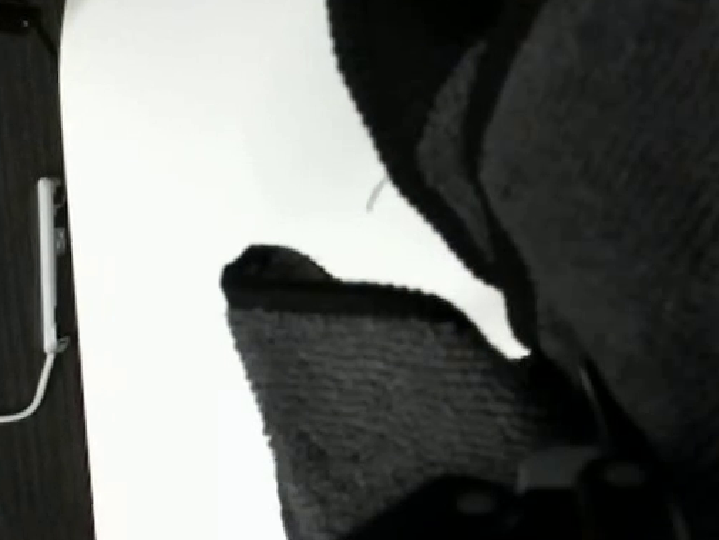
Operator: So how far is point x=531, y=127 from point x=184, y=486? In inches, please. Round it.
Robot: 14 in
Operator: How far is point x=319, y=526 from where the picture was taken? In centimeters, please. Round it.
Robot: 16 cm
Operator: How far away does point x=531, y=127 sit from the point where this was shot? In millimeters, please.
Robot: 131 mm
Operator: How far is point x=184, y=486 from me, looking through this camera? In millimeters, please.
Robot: 457 mm
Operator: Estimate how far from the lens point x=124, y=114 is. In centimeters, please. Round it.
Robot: 44 cm
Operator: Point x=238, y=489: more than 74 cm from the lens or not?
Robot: no
